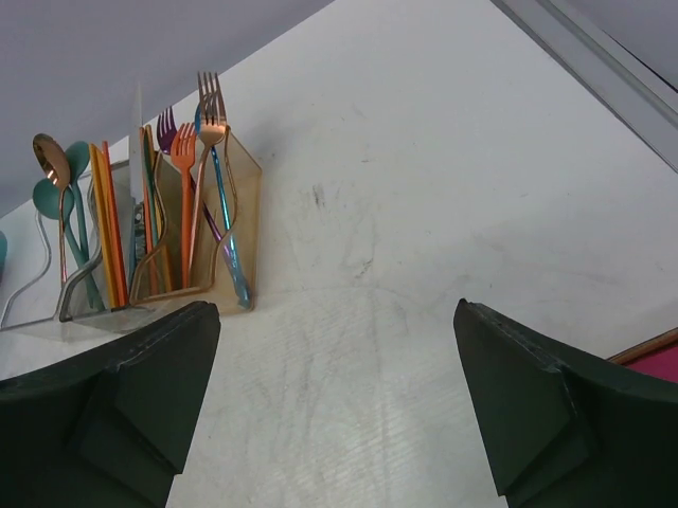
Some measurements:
Say someone nudges the organizer at (161, 285) straight away from the middle of the picture. Would it slide right or left?
Answer:
left
Pulling the organizer at (161, 285) toward the side edge of the photo it's farthest from: right or left?
Answer:
right
